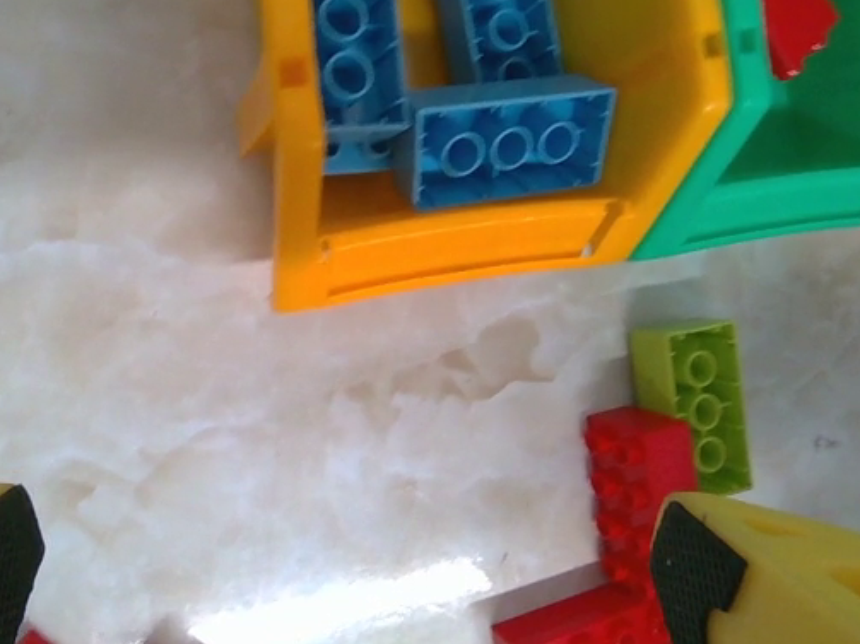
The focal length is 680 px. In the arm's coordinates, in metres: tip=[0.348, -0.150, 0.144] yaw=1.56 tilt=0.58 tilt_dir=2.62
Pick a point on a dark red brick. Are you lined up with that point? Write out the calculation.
Dark red brick: at (640, 477)
Where the gripper would land: (220, 400)
Error right in the image ~ 0.140 m
Error up in the image ~ -0.028 m
Image right, in the arm's axes = (cos(yaw), sin(yaw)) = (cos(1.56), sin(1.56)) = (0.011, 1.000)
Image up, in the arm's axes = (-sin(yaw), cos(yaw)) = (-1.000, 0.011)
Move = error right * image right + error up * image up = 0.140 * (0.011, 1.000) + (-0.028) * (-1.000, 0.011) = (0.030, 0.140) m
Target = tip + move = (0.348, -0.150) + (0.030, 0.140) = (0.378, -0.010) m
Distance to move = sqrt(0.030**2 + 0.140**2) = 0.143 m
Lined up (within 0.02 m)? 0.143 >= 0.02, so no
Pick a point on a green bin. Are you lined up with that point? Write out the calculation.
Green bin: at (785, 195)
Where the gripper would land: (220, 400)
Error right in the image ~ 0.182 m
Error up in the image ~ 0.068 m
Image right, in the arm's axes = (cos(yaw), sin(yaw)) = (cos(1.56), sin(1.56)) = (0.011, 1.000)
Image up, in the arm's axes = (-sin(yaw), cos(yaw)) = (-1.000, 0.011)
Move = error right * image right + error up * image up = 0.182 * (0.011, 1.000) + 0.068 * (-1.000, 0.011) = (-0.066, 0.183) m
Target = tip + move = (0.348, -0.150) + (-0.066, 0.183) = (0.282, 0.033) m
Distance to move = sqrt((-0.066)**2 + 0.183**2) = 0.195 m
Lined up (within 0.02 m)? 0.195 >= 0.02, so no
